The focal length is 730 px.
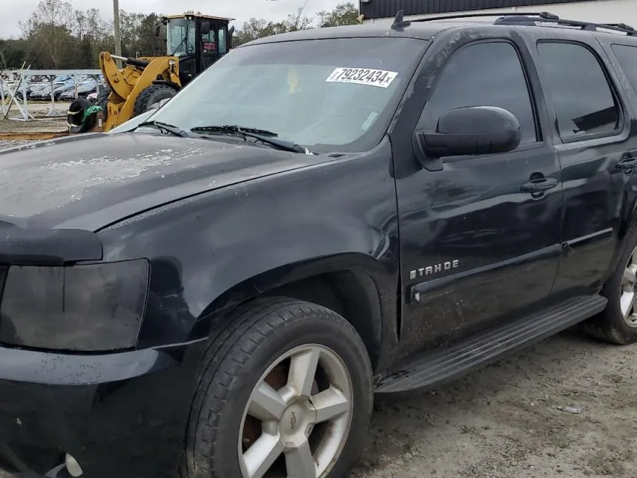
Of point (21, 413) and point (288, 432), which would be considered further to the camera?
point (288, 432)

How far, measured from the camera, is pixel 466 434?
11.3 feet

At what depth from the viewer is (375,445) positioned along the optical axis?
3286 mm

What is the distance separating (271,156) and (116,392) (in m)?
1.13

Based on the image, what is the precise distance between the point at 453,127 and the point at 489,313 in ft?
3.19

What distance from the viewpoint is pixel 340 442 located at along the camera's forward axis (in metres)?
2.74

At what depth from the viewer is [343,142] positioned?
9.71ft

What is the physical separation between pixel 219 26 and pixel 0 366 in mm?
18238

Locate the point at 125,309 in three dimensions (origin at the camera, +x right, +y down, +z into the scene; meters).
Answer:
(-0.57, 0.21, 2.14)

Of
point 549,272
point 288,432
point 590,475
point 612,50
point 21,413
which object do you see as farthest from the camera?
point 612,50

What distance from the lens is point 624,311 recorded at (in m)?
4.51

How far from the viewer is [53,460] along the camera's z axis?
2.23m

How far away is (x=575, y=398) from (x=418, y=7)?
26.9 metres

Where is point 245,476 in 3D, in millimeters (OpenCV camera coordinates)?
(-244, 788, 2416)

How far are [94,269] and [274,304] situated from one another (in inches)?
24.9

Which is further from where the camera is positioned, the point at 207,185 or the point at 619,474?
the point at 619,474

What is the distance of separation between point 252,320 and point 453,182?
118cm

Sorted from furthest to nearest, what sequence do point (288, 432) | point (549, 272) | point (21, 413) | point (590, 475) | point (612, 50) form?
point (612, 50), point (549, 272), point (590, 475), point (288, 432), point (21, 413)

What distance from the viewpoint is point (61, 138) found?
3.59 m

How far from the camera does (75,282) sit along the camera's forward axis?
7.00ft

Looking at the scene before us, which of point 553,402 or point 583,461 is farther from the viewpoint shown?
point 553,402

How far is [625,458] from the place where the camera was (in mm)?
3252

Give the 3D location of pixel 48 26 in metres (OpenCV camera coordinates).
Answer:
(-23.40, -18.41, 63.17)
